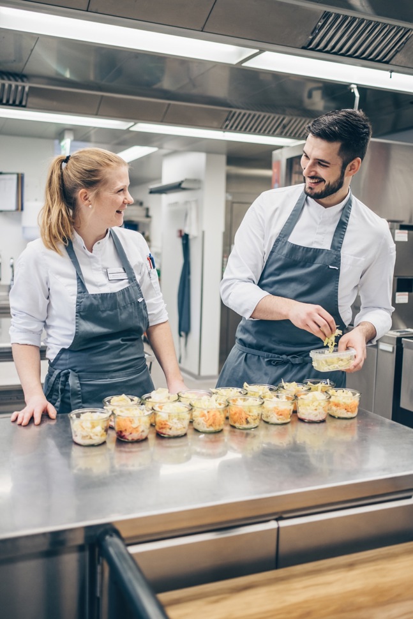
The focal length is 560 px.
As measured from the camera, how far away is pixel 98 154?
6.23 ft

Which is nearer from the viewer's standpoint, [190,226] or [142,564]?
[142,564]

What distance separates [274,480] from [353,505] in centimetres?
21

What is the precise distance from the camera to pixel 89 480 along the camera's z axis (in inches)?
48.2

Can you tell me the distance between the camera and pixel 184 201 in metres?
7.39

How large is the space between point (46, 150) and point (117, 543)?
7115 mm

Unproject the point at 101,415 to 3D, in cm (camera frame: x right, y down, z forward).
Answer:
(-27, 27, 145)

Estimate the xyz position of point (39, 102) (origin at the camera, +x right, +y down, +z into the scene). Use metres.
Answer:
(-1.23, -1.52, 4.14)

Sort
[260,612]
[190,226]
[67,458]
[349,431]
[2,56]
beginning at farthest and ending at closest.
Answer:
1. [190,226]
2. [2,56]
3. [349,431]
4. [67,458]
5. [260,612]

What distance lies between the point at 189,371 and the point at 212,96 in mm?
3690

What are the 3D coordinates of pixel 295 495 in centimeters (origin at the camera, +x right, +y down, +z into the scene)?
(19, 40, 121)

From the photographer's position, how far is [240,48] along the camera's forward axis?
2994mm

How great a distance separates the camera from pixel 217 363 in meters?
6.99

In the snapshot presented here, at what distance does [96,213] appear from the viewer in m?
1.92

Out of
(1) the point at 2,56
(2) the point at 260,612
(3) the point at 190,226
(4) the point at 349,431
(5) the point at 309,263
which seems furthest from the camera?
(3) the point at 190,226

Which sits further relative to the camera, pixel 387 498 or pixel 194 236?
pixel 194 236

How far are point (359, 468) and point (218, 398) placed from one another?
0.45 meters

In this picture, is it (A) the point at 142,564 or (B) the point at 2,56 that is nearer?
(A) the point at 142,564

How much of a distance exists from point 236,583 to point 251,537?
94 millimetres

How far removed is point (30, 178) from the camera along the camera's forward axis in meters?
7.29

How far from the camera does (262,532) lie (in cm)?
120

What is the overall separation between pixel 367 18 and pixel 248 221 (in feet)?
4.12

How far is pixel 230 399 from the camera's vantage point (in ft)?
5.23
